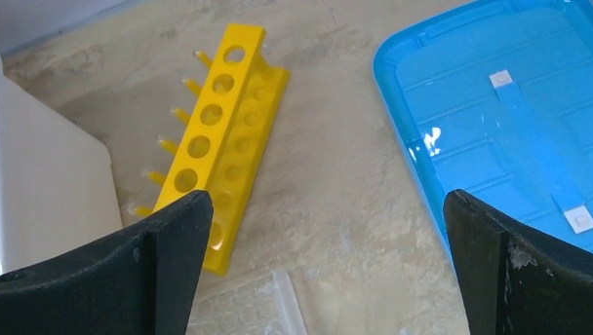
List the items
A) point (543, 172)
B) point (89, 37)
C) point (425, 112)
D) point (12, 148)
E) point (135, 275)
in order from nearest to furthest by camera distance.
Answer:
point (135, 275) < point (12, 148) < point (543, 172) < point (425, 112) < point (89, 37)

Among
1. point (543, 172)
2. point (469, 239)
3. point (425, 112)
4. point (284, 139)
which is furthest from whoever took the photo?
point (284, 139)

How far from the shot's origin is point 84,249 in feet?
0.311

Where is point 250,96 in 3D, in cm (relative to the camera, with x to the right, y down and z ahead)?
(-5.0, -7.8, 46.7)

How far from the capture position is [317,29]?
0.498 m

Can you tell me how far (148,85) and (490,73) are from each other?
39.9 cm

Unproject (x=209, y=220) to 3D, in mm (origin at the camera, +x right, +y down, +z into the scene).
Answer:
(-30, 18, 151)

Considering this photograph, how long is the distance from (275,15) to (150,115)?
7.66 inches

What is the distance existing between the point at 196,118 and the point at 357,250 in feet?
0.638

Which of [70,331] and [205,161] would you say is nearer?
[70,331]

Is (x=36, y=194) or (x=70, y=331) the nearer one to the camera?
(x=70, y=331)

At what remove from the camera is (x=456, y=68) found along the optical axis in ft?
1.404

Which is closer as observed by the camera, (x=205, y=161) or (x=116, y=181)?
(x=205, y=161)

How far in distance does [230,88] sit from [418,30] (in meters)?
0.215

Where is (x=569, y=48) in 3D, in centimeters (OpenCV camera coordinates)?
(28.1, -12.3, 40.5)

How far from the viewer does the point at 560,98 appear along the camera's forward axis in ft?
1.285

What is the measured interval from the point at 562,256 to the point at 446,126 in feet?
1.147

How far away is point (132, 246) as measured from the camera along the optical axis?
0.317 ft

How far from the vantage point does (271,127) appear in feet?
1.533

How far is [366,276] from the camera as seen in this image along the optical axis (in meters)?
0.395

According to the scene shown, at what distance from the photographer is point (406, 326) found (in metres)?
0.372

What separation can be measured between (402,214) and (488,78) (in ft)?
0.550

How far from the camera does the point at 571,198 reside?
36.1 cm
